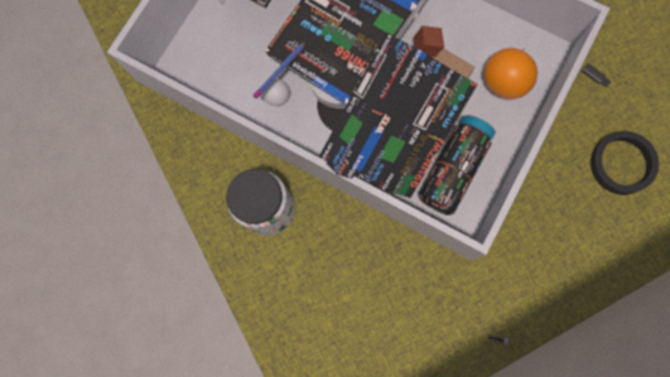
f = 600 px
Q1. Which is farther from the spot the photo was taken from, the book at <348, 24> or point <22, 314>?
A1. Point <22, 314>

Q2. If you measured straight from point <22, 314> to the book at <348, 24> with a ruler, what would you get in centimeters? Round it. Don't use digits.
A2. One hundred forty centimetres

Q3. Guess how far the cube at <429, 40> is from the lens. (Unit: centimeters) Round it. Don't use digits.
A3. Ninety centimetres

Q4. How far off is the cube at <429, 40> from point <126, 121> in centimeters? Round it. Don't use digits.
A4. One hundred twenty-three centimetres

